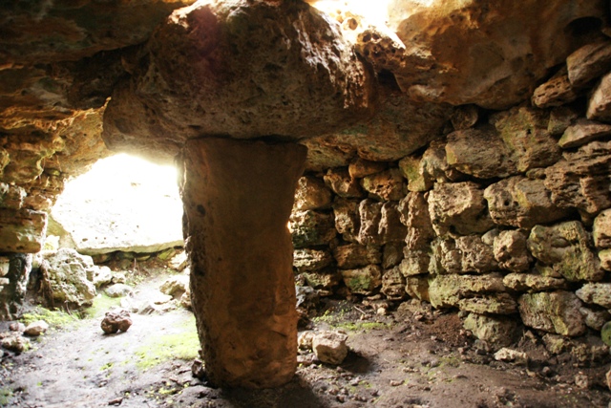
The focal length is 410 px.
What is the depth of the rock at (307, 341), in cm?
302.0
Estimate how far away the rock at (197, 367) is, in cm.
252.0
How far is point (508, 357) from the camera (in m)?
3.15
